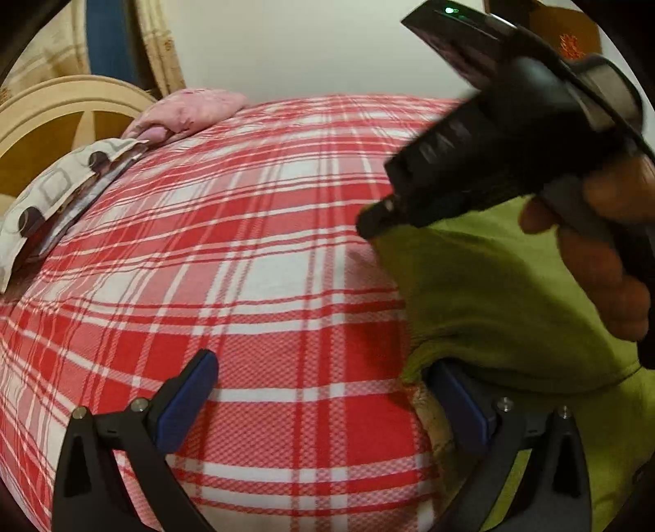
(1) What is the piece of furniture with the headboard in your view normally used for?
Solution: Sleeping
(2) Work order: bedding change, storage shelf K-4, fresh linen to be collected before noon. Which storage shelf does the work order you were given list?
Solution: Shelf K-4
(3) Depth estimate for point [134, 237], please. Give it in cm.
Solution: 24.0 centimeters.
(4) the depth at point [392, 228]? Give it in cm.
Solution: 15.9 centimeters.
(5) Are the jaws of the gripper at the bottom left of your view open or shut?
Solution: The jaws are open.
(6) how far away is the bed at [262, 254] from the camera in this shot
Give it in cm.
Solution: 18.5 centimeters.
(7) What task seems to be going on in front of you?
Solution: Green fabric is being handled on a bed with hand-held grippers.
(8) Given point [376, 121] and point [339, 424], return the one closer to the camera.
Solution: Point [339, 424].
